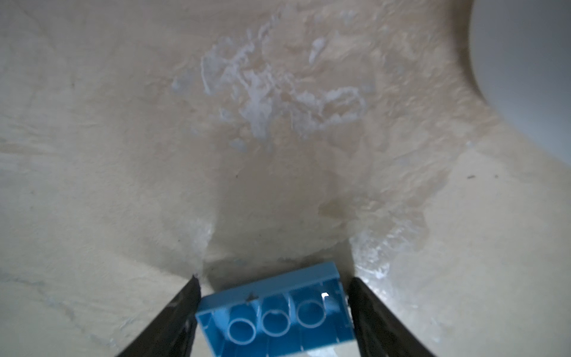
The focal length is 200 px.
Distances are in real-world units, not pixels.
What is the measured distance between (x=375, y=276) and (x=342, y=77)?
0.277ft

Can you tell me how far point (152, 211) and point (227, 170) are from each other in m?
0.042

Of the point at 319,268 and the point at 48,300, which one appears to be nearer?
the point at 319,268

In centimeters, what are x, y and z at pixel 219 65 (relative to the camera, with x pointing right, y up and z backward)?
(-2.2, 4.0, -8.0)

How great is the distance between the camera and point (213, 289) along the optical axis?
0.102m

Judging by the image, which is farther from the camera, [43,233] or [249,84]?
[43,233]

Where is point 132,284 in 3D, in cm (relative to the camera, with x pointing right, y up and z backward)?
(-7.4, -5.5, -10.5)

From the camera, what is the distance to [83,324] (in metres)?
0.114

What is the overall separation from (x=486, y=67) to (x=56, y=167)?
0.573 ft

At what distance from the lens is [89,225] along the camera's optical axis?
10.0 centimetres

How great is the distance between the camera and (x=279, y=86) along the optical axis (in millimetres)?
80

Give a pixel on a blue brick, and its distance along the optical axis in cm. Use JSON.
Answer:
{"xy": [271, 311], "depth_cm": 8.4}

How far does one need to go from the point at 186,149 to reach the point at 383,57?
8.7cm

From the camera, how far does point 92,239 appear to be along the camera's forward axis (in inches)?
3.99

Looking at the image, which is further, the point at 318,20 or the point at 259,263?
the point at 259,263

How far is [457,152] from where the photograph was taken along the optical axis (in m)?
0.080

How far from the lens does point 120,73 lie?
0.083m

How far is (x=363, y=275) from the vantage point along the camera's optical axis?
94mm
